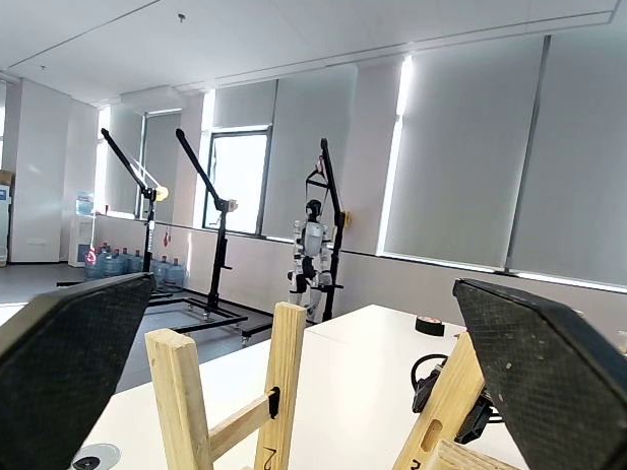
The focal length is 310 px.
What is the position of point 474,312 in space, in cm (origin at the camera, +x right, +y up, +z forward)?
(4.5, -2.2, 8.6)

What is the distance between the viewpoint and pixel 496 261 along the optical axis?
2453 mm

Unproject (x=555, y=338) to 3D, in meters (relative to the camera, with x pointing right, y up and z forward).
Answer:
(0.048, -0.021, 0.060)

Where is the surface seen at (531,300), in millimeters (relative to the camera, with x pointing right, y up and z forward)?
(48, -15, 68)

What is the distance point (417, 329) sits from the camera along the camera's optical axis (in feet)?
3.65

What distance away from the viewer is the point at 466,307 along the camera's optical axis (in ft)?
0.30

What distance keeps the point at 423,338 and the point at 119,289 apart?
1.10 metres

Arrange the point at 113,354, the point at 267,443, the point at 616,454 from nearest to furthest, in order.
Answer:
1. the point at 616,454
2. the point at 113,354
3. the point at 267,443

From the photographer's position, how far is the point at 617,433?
0.151 ft

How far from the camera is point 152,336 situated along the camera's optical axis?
190mm

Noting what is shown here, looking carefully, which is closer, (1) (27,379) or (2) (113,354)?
(1) (27,379)

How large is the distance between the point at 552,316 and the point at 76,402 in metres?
0.10

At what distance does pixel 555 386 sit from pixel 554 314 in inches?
0.56

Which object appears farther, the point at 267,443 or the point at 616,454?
the point at 267,443

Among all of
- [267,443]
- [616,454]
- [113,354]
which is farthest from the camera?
[267,443]

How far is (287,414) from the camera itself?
244 mm

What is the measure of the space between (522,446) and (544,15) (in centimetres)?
293.8

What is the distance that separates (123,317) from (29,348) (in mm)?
25

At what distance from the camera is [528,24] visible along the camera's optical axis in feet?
7.35

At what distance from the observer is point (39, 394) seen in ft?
0.19

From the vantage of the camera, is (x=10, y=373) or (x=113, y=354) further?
(x=113, y=354)

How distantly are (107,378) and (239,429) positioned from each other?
0.18m

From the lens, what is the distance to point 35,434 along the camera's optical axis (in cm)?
5.7
